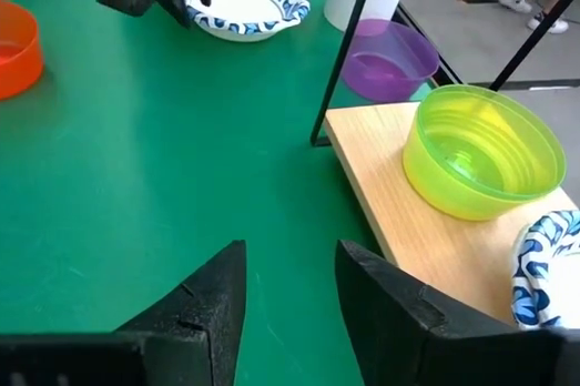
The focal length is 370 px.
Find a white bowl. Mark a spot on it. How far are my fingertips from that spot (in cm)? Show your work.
Where the fingertips would meet: pixel (306, 262), depth ~ 10.9 cm
White bowl: pixel (236, 20), depth ~ 44.6 cm
Ahead = object depth - fingertip depth = 44.6 - 10.9 = 33.7 cm
Right of the fingertips ~ -5.3 cm
Down from the fingertips ~ -24.0 cm
Straight-line distance = sqrt(ahead**2 + right**2 + down**2) = sqrt(33.7**2 + (-5.3)**2 + (-24.0)**2) = 41.7 cm
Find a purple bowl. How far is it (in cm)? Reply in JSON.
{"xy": [392, 62], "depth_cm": 45.3}
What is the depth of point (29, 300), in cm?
24.8
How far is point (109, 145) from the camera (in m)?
0.330
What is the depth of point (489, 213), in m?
0.267
